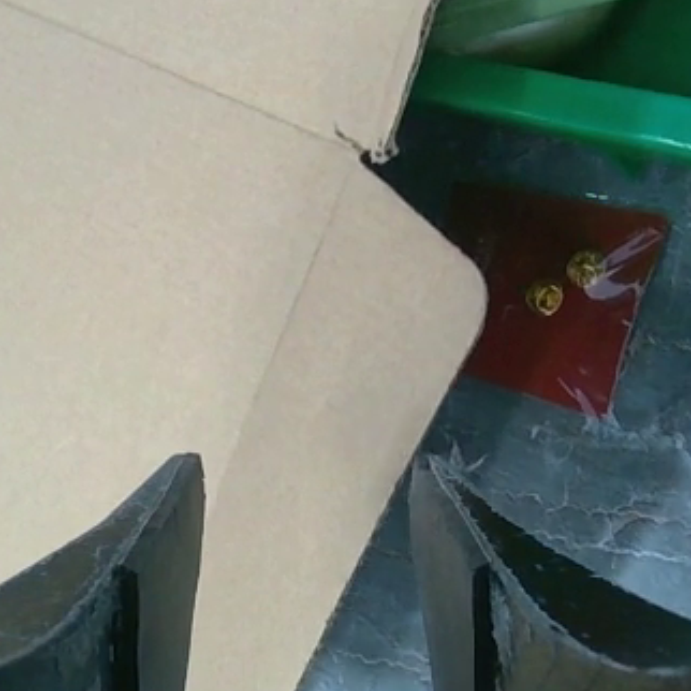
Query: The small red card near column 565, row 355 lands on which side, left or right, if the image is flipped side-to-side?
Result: Left.
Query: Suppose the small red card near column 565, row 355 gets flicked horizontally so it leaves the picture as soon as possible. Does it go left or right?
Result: Right.
